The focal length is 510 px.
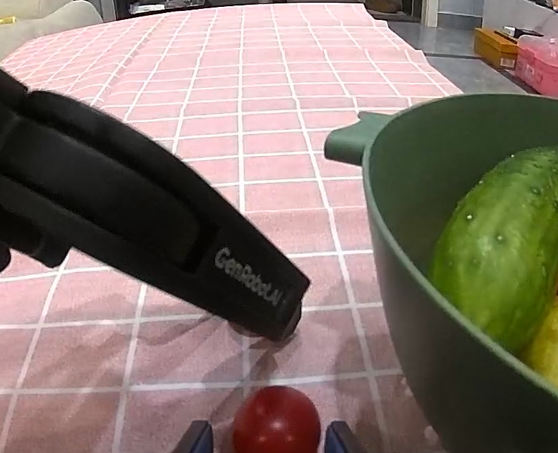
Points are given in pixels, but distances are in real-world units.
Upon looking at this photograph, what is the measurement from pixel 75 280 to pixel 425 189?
0.551ft

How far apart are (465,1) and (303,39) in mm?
2527

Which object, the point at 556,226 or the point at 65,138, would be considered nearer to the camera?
the point at 65,138

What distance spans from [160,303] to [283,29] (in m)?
0.56

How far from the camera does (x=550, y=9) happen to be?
1.90 metres

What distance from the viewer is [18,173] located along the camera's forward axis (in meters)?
0.07

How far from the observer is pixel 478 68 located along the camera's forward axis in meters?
2.03

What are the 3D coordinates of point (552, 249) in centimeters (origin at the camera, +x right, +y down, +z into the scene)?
(7.1, 0.4, 12.1)

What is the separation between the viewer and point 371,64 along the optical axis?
53.7 cm

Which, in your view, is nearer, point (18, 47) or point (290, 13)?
point (290, 13)

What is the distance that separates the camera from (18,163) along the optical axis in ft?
0.23

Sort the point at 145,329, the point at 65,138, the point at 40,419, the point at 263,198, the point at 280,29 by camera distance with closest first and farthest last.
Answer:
the point at 65,138 < the point at 40,419 < the point at 145,329 < the point at 263,198 < the point at 280,29

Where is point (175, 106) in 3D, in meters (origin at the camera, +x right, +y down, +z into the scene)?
(-0.089, -0.106, 0.435)

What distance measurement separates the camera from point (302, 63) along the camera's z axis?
0.54 m

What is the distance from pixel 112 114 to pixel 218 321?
11.01 inches

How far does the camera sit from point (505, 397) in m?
0.09

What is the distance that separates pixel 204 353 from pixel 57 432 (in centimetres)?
6.6

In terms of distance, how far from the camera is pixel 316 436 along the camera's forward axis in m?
0.14

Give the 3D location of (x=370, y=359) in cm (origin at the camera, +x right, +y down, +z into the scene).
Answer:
(3.6, 5.1, 19.4)

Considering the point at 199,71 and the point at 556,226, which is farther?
the point at 199,71

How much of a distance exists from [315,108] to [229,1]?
2281mm

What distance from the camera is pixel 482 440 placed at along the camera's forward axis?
0.10 metres

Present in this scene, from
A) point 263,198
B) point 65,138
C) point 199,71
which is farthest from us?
point 199,71
